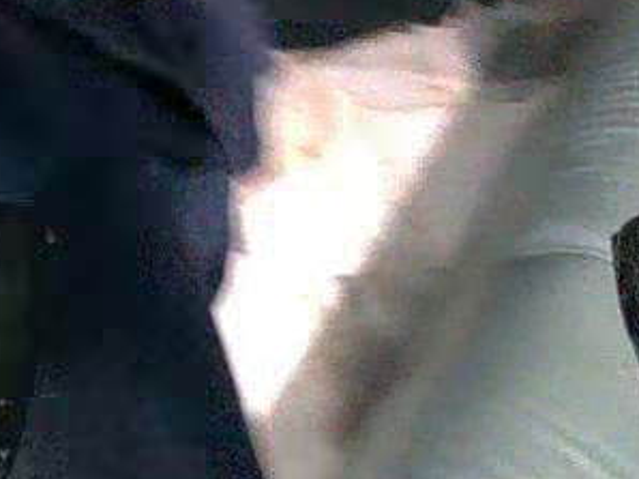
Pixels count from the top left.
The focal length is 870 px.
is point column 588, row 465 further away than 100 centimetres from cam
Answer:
No.
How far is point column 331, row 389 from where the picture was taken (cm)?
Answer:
Approx. 96.9 centimetres.
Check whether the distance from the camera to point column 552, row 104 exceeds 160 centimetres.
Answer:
No.
